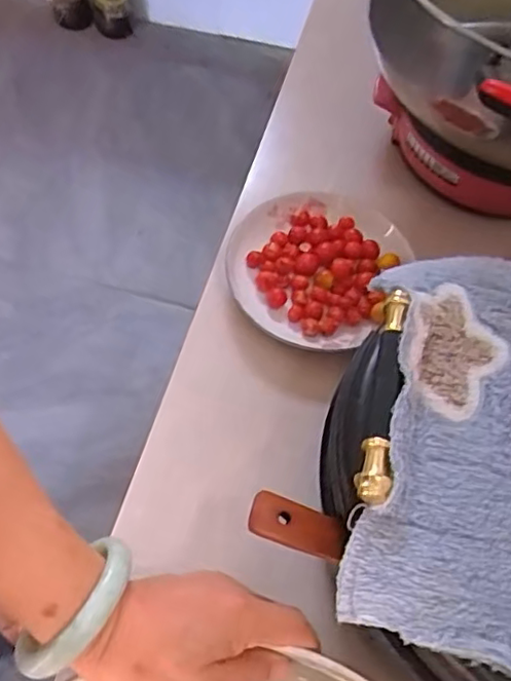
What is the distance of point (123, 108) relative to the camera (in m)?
1.581

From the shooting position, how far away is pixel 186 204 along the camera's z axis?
1476 millimetres

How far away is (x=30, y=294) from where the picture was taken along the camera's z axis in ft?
4.674

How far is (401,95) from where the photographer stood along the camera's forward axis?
564 mm

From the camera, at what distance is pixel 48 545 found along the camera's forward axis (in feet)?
1.020

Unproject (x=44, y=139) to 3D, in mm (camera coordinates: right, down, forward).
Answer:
(-513, -491, 1554)

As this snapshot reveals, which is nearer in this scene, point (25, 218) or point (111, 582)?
point (111, 582)

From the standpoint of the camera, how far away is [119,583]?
336mm

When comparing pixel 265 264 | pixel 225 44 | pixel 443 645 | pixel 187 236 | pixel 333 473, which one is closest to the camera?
pixel 443 645

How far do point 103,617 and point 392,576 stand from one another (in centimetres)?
14.7

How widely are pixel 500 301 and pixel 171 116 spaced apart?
1.283 m

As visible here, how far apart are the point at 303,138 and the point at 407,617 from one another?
0.501m

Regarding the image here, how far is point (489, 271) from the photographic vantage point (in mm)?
437

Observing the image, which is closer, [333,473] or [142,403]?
[333,473]

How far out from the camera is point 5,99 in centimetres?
162.6

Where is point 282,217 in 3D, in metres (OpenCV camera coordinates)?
(0.025, -0.117, 0.601)

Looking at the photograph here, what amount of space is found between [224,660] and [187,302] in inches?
42.37

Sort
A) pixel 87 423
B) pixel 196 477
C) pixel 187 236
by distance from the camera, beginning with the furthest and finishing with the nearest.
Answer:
pixel 187 236 > pixel 87 423 > pixel 196 477

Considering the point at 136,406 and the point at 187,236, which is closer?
the point at 136,406

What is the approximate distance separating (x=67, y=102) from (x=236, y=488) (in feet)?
4.566

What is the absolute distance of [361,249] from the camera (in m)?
0.586

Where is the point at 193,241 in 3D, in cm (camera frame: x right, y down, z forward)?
(-13.9, -22.3, 143.5)
